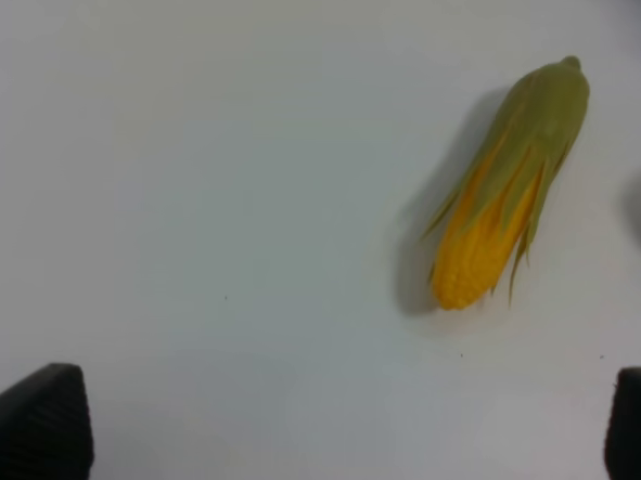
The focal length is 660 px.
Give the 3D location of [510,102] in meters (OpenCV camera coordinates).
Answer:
(0.091, -0.066, 0.317)

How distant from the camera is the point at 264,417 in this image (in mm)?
292

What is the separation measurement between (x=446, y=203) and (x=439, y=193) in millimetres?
17

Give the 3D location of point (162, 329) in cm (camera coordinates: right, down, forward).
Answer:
(-7.2, 4.1, 30.2)

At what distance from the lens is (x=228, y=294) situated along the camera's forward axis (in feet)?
1.019

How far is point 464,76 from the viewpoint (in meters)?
0.370

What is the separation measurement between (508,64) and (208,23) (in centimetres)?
17.0

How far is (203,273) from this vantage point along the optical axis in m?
0.313

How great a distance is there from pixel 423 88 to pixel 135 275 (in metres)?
0.183

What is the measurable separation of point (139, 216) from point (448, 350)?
0.532 ft

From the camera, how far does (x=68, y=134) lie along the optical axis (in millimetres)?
334

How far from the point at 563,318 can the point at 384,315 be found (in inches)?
3.64

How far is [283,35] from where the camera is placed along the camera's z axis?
0.368m

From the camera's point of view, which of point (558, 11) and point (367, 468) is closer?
point (367, 468)

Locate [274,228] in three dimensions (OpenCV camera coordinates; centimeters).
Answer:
(-2.3, -0.6, 32.5)

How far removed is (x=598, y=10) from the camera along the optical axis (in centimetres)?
40.1

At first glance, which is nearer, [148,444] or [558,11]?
[148,444]

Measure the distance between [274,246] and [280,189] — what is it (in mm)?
31

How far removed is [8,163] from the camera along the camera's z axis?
1.070ft

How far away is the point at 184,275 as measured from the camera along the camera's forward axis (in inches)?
12.28
